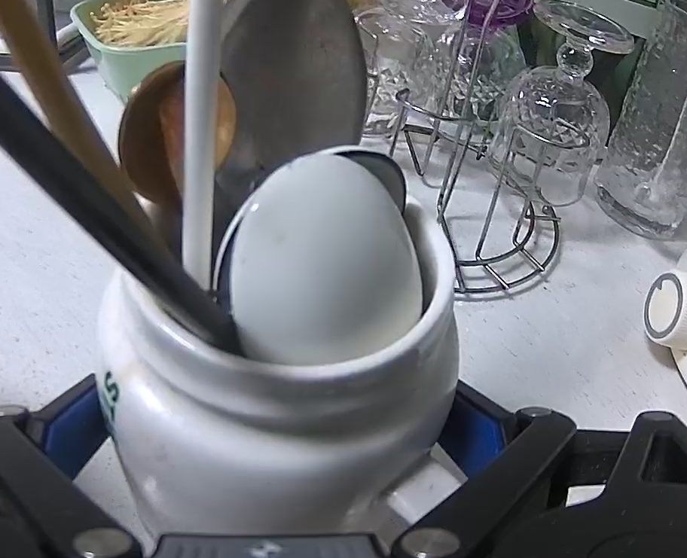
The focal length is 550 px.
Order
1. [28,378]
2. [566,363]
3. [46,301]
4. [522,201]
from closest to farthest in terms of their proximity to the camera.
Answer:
[28,378]
[46,301]
[566,363]
[522,201]

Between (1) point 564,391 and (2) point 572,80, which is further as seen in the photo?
(2) point 572,80

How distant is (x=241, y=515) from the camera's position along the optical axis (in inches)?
3.32

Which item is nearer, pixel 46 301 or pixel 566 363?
pixel 46 301

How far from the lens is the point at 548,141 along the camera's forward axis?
0.295 metres

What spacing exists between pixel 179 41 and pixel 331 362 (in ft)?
1.042

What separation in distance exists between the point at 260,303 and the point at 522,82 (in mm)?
271

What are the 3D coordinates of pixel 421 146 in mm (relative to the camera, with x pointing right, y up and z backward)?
(54, 89, -369)

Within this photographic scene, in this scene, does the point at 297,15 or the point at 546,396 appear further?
the point at 546,396

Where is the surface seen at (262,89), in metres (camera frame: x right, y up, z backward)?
(-0.014, 0.033, -0.092)

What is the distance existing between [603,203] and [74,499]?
399 millimetres

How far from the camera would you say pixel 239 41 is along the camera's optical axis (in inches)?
3.44

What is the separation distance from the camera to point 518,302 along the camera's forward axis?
11.65 inches

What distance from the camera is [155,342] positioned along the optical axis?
0.080m

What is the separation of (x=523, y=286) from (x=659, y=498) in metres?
0.251

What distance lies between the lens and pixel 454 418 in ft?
0.350

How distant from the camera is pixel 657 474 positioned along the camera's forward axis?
0.266 ft

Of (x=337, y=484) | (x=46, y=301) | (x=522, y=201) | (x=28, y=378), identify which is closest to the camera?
(x=337, y=484)

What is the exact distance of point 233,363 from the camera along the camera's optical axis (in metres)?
0.075

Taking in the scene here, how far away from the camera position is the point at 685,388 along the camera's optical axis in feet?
0.878

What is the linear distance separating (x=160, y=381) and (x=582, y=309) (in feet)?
0.900

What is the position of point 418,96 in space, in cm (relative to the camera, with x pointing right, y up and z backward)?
(4.7, 10.9, -32.1)

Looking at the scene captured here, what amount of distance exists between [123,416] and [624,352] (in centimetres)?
27.5
